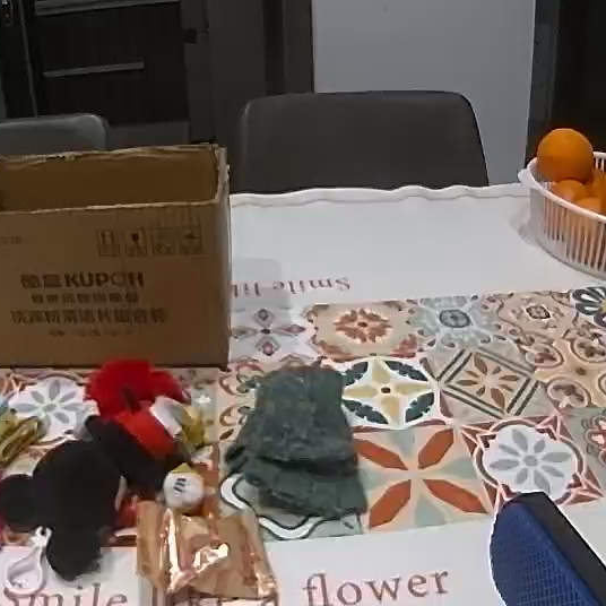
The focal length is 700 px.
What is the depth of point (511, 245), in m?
0.760
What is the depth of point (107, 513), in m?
0.422
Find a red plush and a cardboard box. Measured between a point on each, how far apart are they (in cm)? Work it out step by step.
Red plush: at (124, 386), depth ≈ 47.8 cm
Cardboard box: at (75, 258), depth ≈ 54.8 cm
Gap across the image ≈ 10.4 cm
Depth gap = 54.8 - 47.8 = 7.0 cm
Straight-line distance = √(gap across the image² + depth gap²) = √(10.4² + 7.0²) = 12.5 cm
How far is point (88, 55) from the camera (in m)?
3.498
